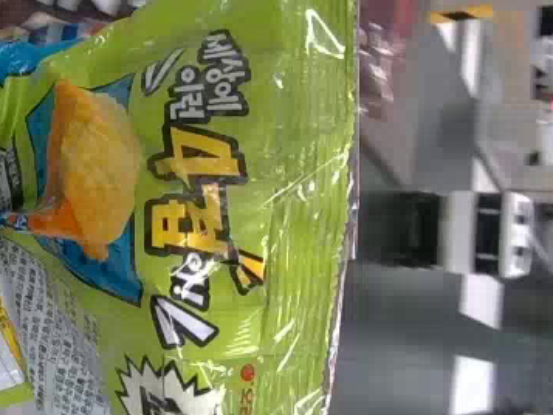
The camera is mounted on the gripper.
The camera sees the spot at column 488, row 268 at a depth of 3566 mm.
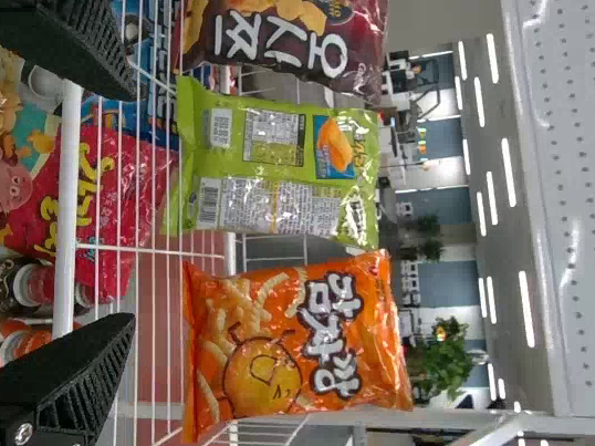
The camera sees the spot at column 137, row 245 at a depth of 483 mm.
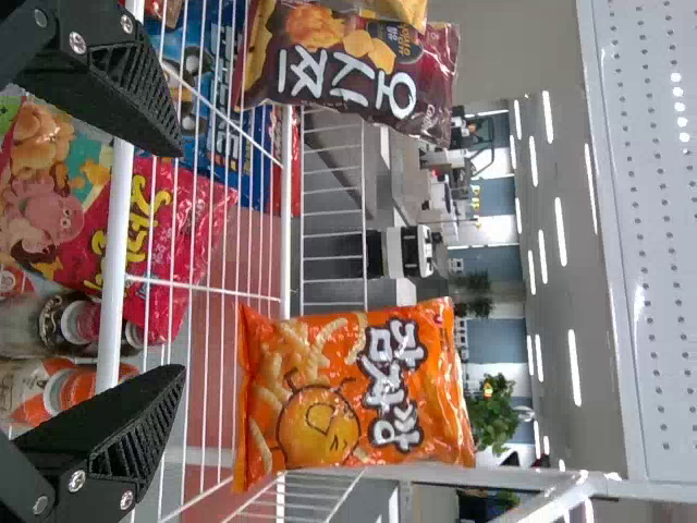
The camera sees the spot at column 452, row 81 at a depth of 497 mm.
